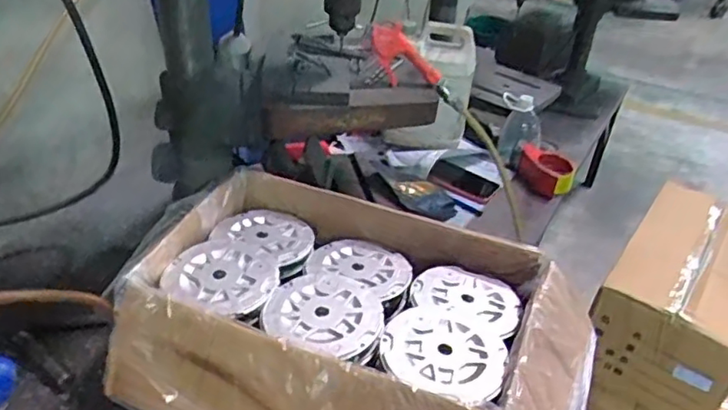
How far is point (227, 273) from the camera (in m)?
0.737
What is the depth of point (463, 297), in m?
0.738
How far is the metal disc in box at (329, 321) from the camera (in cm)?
71.1
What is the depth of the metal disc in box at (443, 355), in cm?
65.8
